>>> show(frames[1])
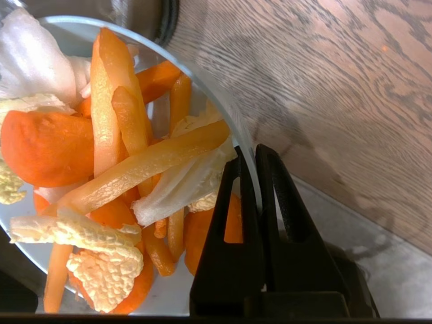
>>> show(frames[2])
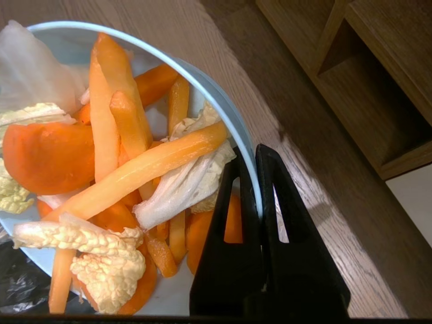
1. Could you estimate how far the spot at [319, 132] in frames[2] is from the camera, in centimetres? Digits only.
56
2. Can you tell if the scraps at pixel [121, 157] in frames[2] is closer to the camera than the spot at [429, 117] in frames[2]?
yes
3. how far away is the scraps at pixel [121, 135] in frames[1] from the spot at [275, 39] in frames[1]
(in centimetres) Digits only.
40
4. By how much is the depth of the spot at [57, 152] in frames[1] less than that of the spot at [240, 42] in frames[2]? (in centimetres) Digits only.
52
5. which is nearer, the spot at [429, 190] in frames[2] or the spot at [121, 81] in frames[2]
spot at [121, 81] in frames[2]
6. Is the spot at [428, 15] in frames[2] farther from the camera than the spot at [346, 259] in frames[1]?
no
